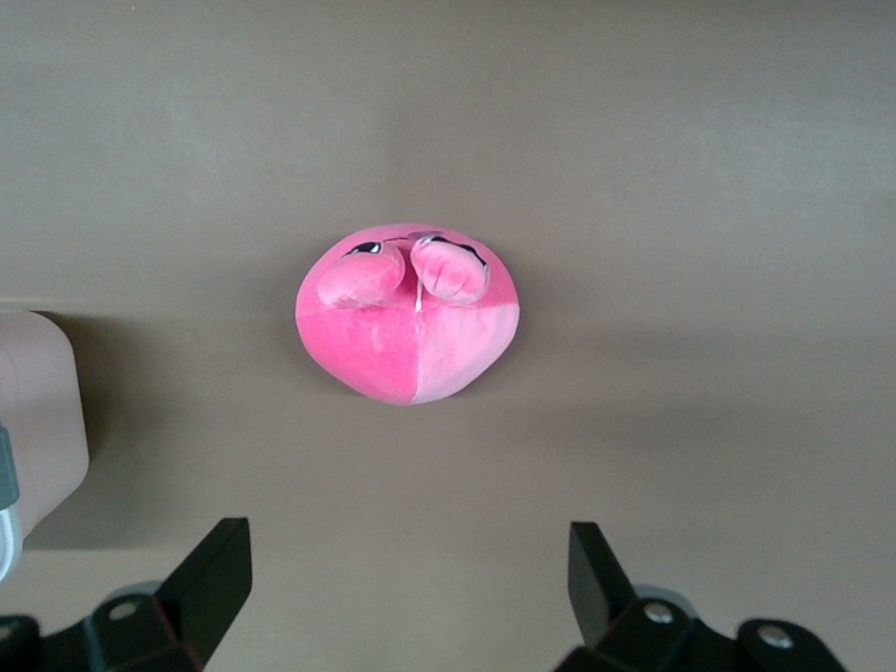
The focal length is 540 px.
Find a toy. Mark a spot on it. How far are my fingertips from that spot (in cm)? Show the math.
Where the fingertips would meet: at (415, 535), depth ≈ 16.4 cm
Toy: at (409, 307), depth ≈ 38.9 cm
Forward = object depth - fingertip depth = 38.9 - 16.4 = 22.5 cm
Right of the fingertips ≈ -1.9 cm
Down from the fingertips ≈ -8.2 cm
Distance = √(forward² + right² + down²) = √(22.5² + (-1.9)² + (-8.2)²) = 24.0 cm
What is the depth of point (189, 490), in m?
0.572
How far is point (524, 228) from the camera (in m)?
0.519
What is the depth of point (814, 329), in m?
0.544
